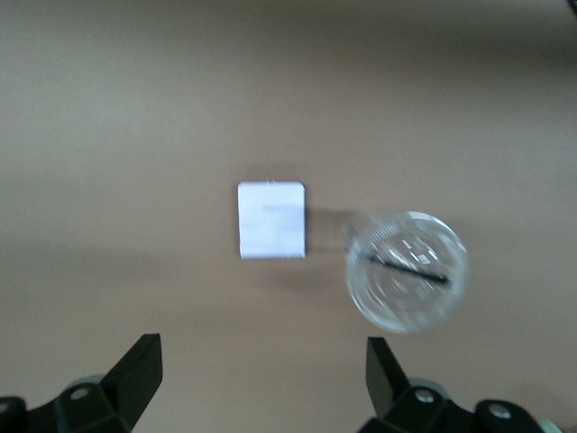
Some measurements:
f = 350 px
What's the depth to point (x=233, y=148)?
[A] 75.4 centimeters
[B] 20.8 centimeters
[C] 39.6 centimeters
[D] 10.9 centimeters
C
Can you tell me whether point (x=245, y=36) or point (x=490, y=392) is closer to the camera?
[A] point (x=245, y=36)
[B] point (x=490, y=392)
A
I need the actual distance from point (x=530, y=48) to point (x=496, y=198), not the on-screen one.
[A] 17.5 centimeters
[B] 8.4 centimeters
A
